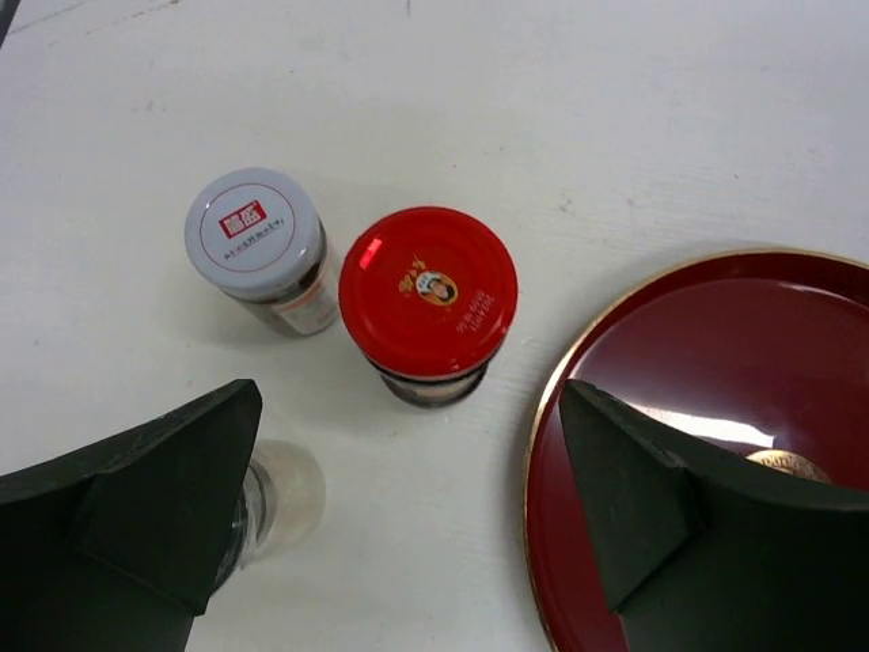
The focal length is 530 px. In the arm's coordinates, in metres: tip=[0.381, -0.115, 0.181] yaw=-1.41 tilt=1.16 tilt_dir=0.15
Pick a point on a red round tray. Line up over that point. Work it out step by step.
Red round tray: at (740, 347)
Going straight down, the gripper lands at: (413, 440)
Error right in the picture: about 0.196 m
Error up in the picture: about 0.052 m
Picture right, in the arm's axes = (cos(yaw), sin(yaw)) = (cos(-1.41), sin(-1.41)) = (0.160, -0.987)
Picture up, in the arm's axes = (-sin(yaw), cos(yaw)) = (0.987, 0.160)
Move = error right * picture right + error up * picture up = 0.196 * (0.160, -0.987) + 0.052 * (0.987, 0.160) = (0.083, -0.185) m
New position = tip + move = (0.381, -0.115) + (0.083, -0.185) = (0.464, -0.300) m
Distance to move = sqrt(0.083^2 + (-0.185)^2) = 0.203 m
Already lined up (within 0.02 m)? 0.203 >= 0.02, so no
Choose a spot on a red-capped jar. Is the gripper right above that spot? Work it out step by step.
Red-capped jar: at (429, 285)
Going straight down, the gripper lands at: (413, 440)
Error right in the picture: about 0.007 m
Error up in the picture: about 0.043 m
Picture right, in the arm's axes = (cos(yaw), sin(yaw)) = (cos(-1.41), sin(-1.41)) = (0.160, -0.987)
Picture up, in the arm's axes = (-sin(yaw), cos(yaw)) = (0.987, 0.160)
Move = error right * picture right + error up * picture up = 0.007 * (0.160, -0.987) + 0.043 * (0.987, 0.160) = (0.044, 0.000) m
New position = tip + move = (0.381, -0.115) + (0.044, 0.000) = (0.425, -0.115) m
Distance to move = sqrt(0.044^2 + 0.000^2) = 0.044 m
Lined up (within 0.02 m)? 0.044 >= 0.02, so no
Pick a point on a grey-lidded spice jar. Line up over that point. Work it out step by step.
Grey-lidded spice jar: at (254, 237)
Going straight down, the gripper lands at: (413, 440)
Error right in the picture: about -0.073 m
Error up in the picture: about 0.084 m
Picture right, in the arm's axes = (cos(yaw), sin(yaw)) = (cos(-1.41), sin(-1.41)) = (0.160, -0.987)
Picture up, in the arm's axes = (-sin(yaw), cos(yaw)) = (0.987, 0.160)
Move = error right * picture right + error up * picture up = -0.073 * (0.160, -0.987) + 0.084 * (0.987, 0.160) = (0.071, 0.085) m
New position = tip + move = (0.381, -0.115) + (0.071, 0.085) = (0.452, -0.030) m
Distance to move = sqrt(0.071^2 + 0.085^2) = 0.111 m
Already lined up (within 0.02 m)? 0.111 >= 0.02, so no
